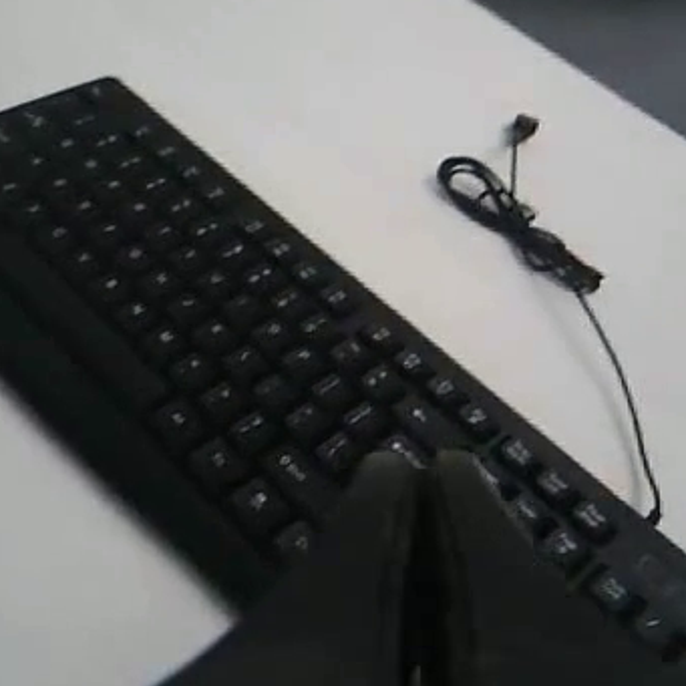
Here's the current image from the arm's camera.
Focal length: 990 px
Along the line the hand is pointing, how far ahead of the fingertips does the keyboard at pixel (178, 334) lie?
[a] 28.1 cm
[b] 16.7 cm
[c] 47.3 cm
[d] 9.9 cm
[a]
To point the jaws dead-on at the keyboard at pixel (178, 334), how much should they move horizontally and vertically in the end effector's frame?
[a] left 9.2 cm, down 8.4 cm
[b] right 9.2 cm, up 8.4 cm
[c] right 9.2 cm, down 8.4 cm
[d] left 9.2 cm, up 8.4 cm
[a]
